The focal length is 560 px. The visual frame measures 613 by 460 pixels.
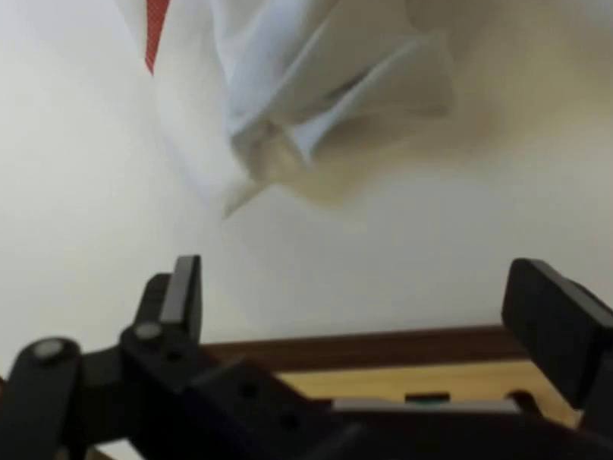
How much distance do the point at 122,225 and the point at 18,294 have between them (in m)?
0.082

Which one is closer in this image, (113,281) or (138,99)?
(138,99)

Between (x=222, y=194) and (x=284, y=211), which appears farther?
(x=284, y=211)

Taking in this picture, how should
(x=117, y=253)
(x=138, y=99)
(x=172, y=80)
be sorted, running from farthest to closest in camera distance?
(x=117, y=253)
(x=138, y=99)
(x=172, y=80)

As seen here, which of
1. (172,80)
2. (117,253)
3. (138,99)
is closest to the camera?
(172,80)

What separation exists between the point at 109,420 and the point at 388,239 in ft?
0.640

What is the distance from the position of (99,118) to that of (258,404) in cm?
21.2

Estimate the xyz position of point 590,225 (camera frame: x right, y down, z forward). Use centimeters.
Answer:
(13.3, -0.3, 28.0)

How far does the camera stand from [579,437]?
84mm

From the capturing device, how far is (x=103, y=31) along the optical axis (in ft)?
0.795

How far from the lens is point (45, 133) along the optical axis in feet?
0.868

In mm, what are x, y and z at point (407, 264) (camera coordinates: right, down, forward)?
(50, 17, 291)

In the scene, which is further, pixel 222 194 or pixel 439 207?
pixel 439 207

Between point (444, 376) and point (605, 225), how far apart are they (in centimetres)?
10.5

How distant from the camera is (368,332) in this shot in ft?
1.021

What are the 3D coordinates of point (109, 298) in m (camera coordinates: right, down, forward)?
(-0.112, 0.039, 0.308)

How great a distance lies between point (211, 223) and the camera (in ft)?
0.932

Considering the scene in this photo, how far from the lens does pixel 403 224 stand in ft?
0.919

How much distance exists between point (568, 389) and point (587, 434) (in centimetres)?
5.8

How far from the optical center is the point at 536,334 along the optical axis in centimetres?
15.2

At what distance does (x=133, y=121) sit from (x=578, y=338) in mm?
207

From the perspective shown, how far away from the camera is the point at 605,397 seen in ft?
0.321

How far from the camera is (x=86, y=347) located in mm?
325
